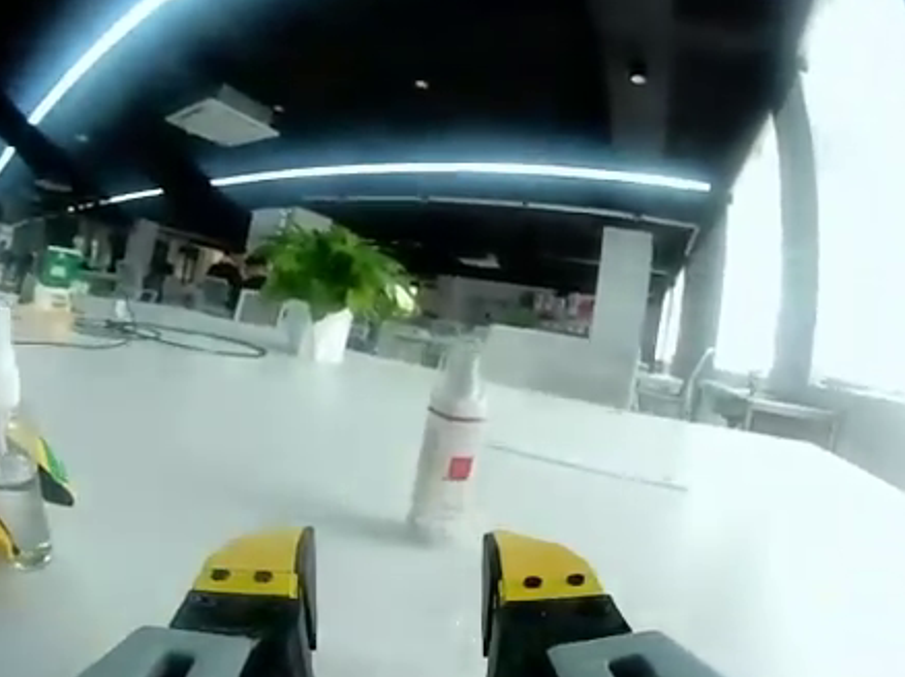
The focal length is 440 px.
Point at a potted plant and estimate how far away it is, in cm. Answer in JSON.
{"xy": [329, 281], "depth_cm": 89.1}
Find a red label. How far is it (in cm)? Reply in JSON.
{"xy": [459, 467], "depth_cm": 23.9}
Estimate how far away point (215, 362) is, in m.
0.715
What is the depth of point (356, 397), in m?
0.670
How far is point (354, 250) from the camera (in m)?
0.907
